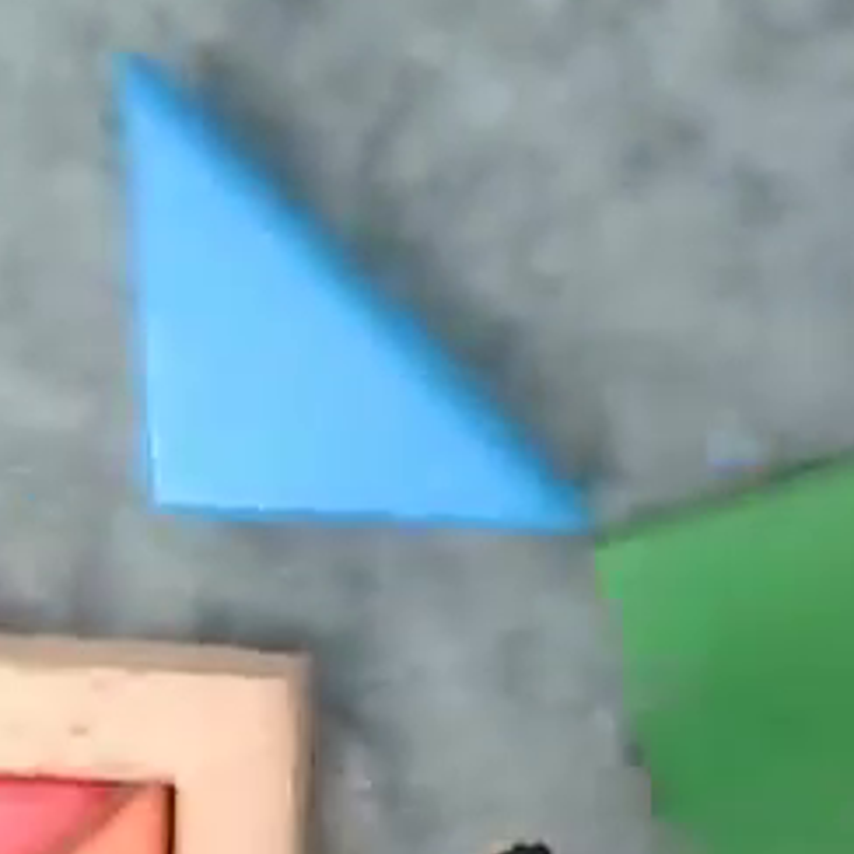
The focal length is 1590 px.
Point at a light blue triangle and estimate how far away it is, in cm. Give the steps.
Position in the image: (285, 379)
Edges: (150, 495), (365, 280)
Size in pixels = sqrt((365 - 150)^2 + (495 - 280)^2) = 304 px
Actual size: about 2.6 cm
Distance from the camera = focal length * actual size / size in pixels = 1590 * 2.6 / 304 = 13.6 cm
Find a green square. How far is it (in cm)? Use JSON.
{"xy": [845, 670], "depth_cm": 14.1}
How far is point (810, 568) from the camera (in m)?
0.138
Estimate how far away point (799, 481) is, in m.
0.140
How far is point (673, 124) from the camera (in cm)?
13.5
